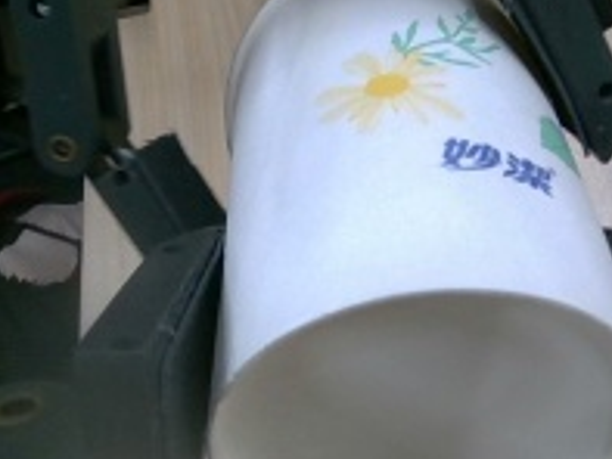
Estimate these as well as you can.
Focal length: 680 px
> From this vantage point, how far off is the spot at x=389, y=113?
That's 74mm.
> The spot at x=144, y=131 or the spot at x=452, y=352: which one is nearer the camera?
It looks like the spot at x=452, y=352 is nearer.
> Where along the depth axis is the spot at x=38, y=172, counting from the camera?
Somewhere near 423mm.
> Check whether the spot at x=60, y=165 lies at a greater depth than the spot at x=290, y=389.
yep
